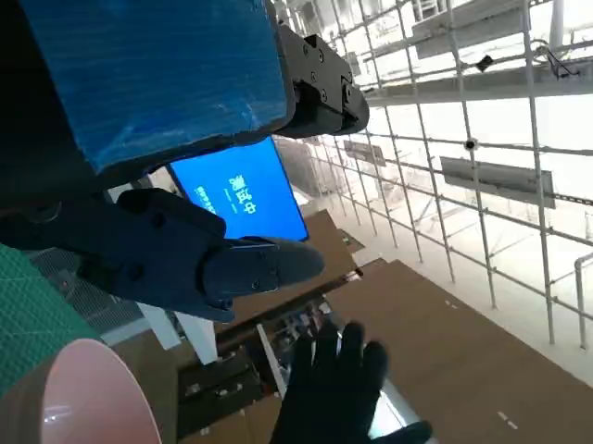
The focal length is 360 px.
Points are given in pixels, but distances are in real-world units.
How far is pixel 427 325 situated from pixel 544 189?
146.9 centimetres

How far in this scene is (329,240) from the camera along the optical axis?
4.259 meters

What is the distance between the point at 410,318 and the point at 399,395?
2.662 ft

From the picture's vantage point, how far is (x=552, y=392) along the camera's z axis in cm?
238.5

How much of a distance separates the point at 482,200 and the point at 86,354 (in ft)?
12.716

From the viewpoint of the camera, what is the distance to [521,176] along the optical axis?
3059 millimetres

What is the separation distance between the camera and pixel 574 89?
2240mm

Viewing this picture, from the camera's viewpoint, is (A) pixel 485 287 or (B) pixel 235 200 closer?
(B) pixel 235 200

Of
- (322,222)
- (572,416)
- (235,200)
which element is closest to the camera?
(235,200)

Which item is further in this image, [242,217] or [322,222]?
[322,222]

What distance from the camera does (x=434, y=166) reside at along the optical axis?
158.91 inches

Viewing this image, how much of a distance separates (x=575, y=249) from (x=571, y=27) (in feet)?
5.416

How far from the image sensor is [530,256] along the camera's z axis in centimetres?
325.4

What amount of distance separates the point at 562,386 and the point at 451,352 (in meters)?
0.709

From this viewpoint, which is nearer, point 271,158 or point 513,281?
point 271,158

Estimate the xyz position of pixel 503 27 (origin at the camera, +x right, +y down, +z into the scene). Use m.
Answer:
(1.491, -1.414, 2.575)

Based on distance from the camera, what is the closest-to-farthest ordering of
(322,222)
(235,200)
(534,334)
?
(235,200) → (534,334) → (322,222)

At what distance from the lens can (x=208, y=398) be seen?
9.958 ft

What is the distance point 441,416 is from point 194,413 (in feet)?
6.191

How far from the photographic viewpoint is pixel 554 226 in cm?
296.5

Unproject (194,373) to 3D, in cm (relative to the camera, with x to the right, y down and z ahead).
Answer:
(-92.4, 136.1, 330.1)

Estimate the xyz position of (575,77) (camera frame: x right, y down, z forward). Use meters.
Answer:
(1.737, -0.913, 2.228)

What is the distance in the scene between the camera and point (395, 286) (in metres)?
3.691
